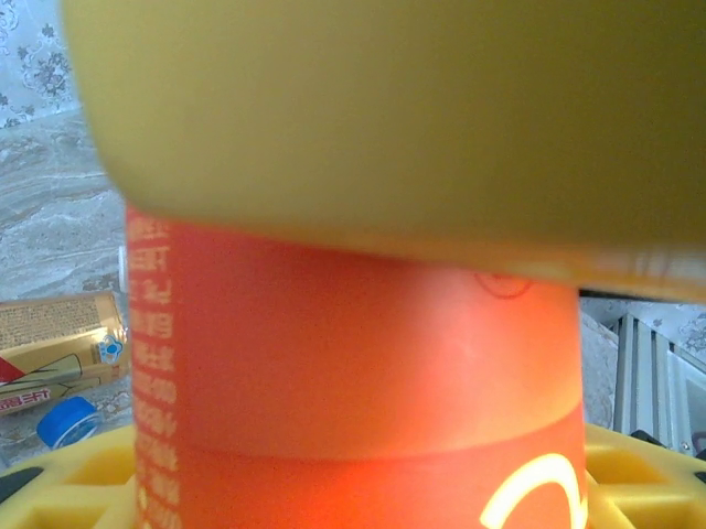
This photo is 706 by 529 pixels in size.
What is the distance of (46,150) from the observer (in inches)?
17.52

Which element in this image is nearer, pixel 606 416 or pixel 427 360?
pixel 427 360

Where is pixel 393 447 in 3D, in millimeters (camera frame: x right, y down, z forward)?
(4, 19, 45)

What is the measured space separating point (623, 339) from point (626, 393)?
100 millimetres

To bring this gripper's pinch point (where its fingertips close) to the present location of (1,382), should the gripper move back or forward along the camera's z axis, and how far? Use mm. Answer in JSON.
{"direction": "forward", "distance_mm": 156}

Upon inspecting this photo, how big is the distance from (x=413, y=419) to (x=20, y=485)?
0.056 meters

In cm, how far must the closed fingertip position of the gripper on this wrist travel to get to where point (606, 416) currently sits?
50.3

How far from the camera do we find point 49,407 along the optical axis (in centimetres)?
29.2

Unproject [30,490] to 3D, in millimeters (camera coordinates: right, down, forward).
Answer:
(-45, 31, 59)

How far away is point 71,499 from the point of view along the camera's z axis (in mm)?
56

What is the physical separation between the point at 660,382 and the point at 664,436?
0.085m

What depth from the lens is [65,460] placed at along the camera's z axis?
0.065 metres

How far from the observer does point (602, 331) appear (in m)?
0.591

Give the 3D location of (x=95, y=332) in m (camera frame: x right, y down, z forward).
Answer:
(-0.170, 0.044, 0.278)

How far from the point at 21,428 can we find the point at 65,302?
8.8 cm

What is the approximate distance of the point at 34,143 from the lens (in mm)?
445

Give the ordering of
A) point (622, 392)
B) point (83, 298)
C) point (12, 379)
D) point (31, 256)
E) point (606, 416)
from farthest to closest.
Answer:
point (622, 392), point (606, 416), point (31, 256), point (83, 298), point (12, 379)

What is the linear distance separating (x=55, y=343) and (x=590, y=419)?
509 mm

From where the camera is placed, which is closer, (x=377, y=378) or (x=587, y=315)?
(x=377, y=378)

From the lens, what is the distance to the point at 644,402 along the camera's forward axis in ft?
1.710

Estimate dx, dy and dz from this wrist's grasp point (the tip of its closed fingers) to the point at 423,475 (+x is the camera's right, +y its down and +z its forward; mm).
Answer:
(6, -13, -47)

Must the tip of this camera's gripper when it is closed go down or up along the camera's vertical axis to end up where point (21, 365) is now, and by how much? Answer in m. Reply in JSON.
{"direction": "down", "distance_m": 0.025}

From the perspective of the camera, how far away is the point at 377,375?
0.045 metres

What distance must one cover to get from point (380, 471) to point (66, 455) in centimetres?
5.4

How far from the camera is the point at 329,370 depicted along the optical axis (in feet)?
0.147

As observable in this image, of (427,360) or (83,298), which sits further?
(83,298)

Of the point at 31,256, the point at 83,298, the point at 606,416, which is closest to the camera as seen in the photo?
the point at 83,298
